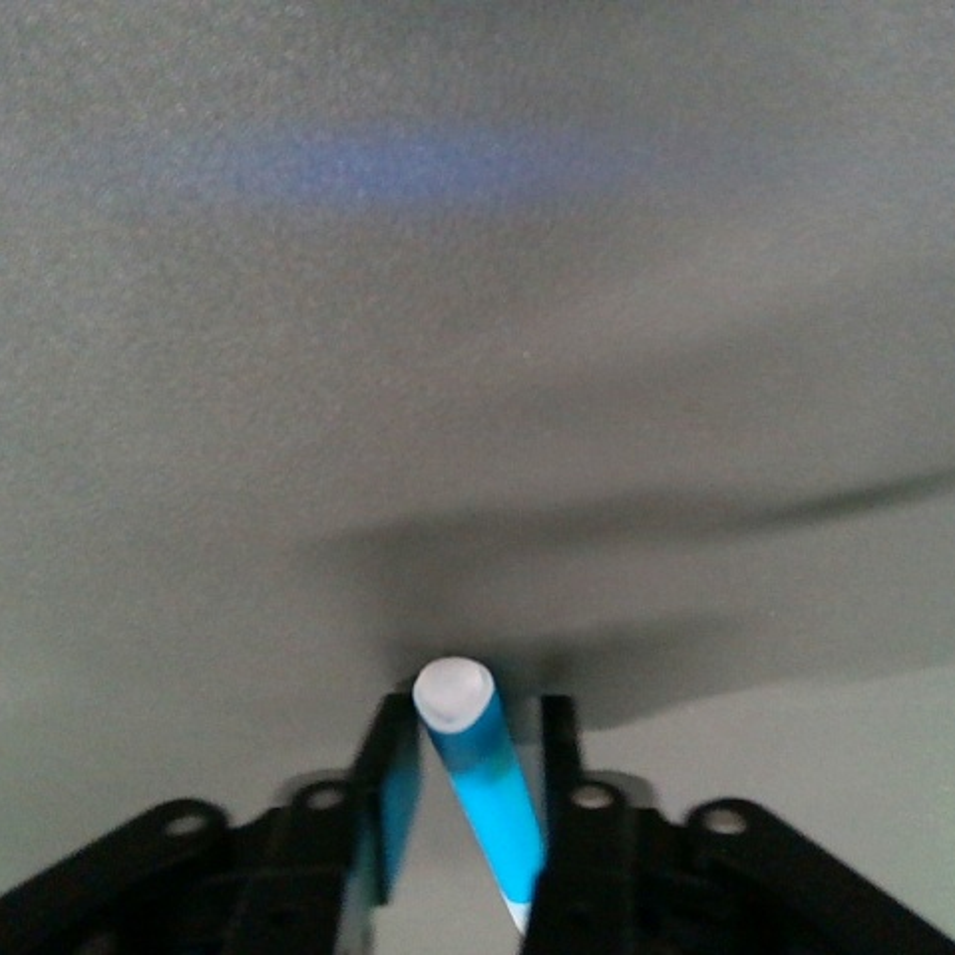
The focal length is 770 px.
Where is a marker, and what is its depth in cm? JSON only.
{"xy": [478, 778], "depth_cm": 13.9}
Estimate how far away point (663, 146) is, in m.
0.077
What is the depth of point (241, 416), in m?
0.099
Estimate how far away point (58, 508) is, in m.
0.110
